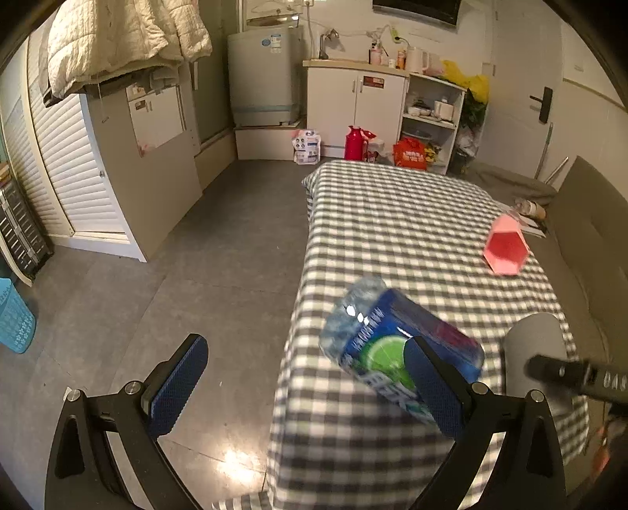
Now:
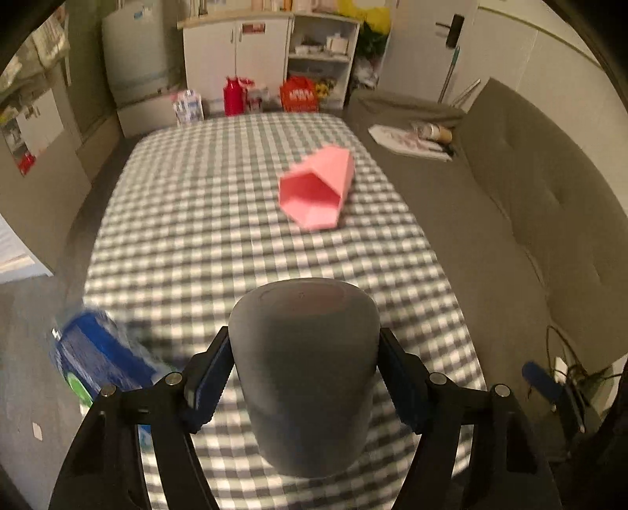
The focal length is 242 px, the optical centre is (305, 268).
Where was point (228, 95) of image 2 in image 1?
[350, 144]
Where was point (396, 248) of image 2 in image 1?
[542, 297]
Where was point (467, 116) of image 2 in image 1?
[558, 194]
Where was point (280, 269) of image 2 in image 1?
[489, 298]
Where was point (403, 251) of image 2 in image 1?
[546, 300]
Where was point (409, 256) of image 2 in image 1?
[549, 304]
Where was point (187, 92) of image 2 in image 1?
[308, 132]
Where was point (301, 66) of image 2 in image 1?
[412, 127]
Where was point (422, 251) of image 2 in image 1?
[554, 302]
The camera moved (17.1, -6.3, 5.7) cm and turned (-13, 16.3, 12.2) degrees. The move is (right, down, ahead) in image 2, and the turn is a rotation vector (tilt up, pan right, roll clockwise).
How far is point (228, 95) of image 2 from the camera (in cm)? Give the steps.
Same point in image 1: (350, 144)
Lens distortion: too large to triangulate
Depth ≈ 109.4 cm
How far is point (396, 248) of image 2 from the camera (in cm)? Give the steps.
Same point in image 1: (542, 297)
Lens distortion: too large to triangulate
Depth ≈ 25.0 cm
